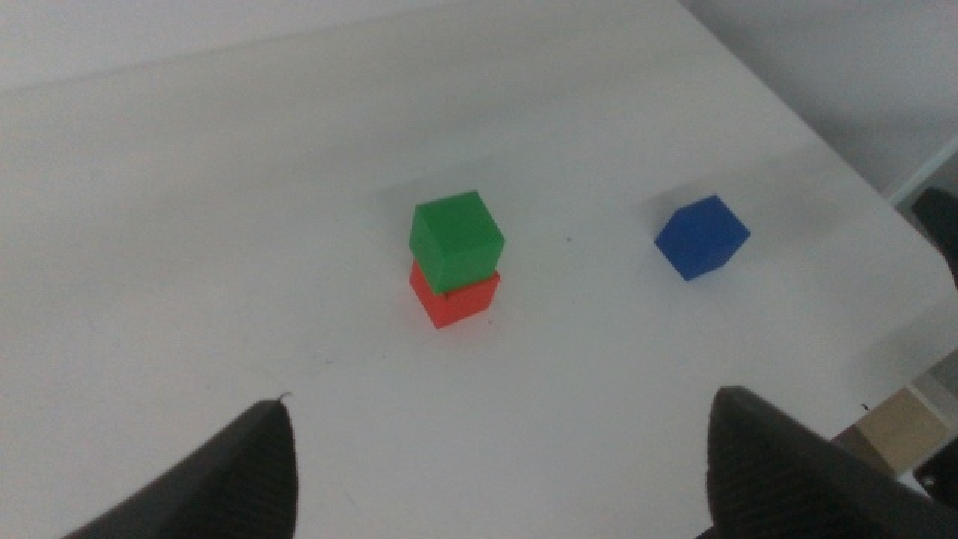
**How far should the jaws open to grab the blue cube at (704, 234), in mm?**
around 66 mm

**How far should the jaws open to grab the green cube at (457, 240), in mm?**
around 68 mm

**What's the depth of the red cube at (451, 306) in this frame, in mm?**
around 514 mm

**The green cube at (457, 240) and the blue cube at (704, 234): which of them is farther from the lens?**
the blue cube

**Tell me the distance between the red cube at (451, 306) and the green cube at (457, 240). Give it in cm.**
around 6.6 cm

